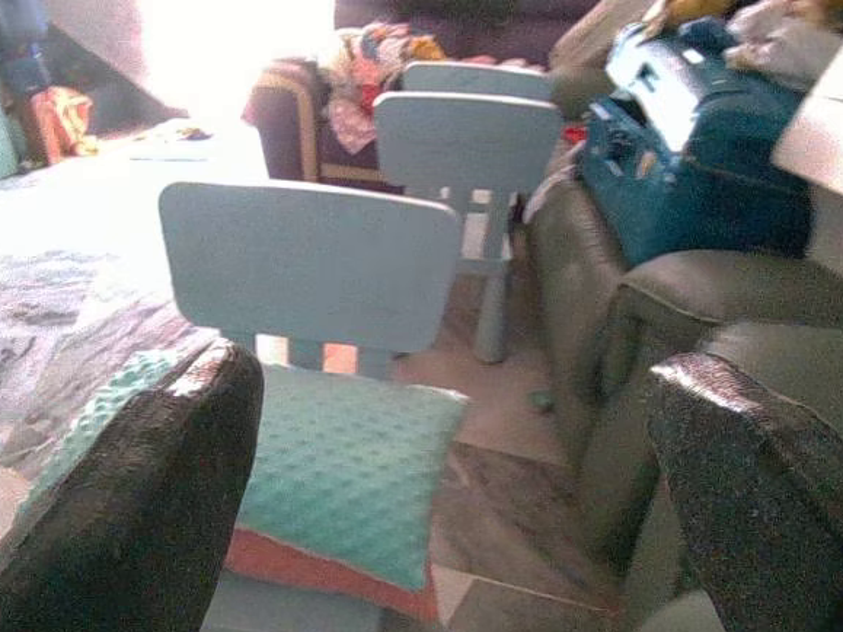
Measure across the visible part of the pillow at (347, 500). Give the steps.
Real size ≈ 23.3 cm
Edges: (330, 590), (372, 380)
Size in pixels = √((372 − 330)² + (590 − 380)²) = 214 px
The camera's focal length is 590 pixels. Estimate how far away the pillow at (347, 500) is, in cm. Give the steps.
Depth = focal length × real size ÷ size in pixels = 590 × 23.3 ÷ 214 = 64.2 cm
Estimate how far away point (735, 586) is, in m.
0.08
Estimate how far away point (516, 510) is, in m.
1.13
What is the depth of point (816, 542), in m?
0.06
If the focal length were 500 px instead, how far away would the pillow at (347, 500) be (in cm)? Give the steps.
Depth = focal length × real size ÷ size in pixels = 500 × 23.3 ÷ 214 = 54.4 cm
